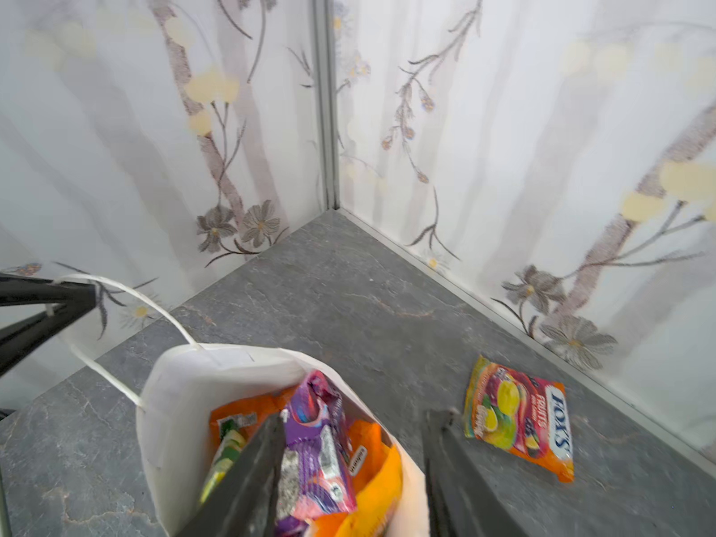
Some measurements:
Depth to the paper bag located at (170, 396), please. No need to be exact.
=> Close to 26 centimetres.
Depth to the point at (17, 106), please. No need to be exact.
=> Close to 33 centimetres.
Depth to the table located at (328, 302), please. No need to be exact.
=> Close to 60 centimetres.
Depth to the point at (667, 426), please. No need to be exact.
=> Close to 48 centimetres.
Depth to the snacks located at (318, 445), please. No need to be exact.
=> Close to 25 centimetres.
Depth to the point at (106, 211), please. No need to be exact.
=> Close to 44 centimetres.
